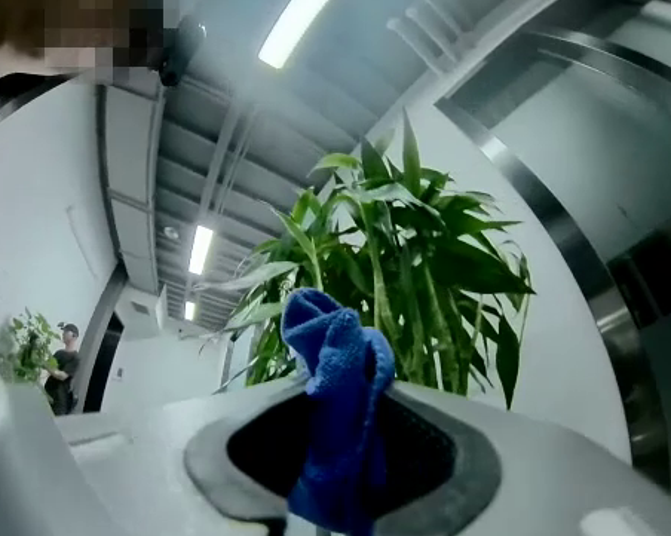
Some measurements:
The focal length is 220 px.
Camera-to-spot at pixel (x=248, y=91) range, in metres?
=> 1.54
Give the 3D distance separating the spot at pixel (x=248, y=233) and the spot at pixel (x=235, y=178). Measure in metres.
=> 0.86
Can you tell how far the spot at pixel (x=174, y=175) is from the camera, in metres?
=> 2.23
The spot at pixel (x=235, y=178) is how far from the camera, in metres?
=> 2.33
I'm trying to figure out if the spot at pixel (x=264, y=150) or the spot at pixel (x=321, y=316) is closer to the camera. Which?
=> spot at pixel (x=321, y=316)
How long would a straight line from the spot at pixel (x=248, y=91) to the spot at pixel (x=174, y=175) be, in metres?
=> 1.40
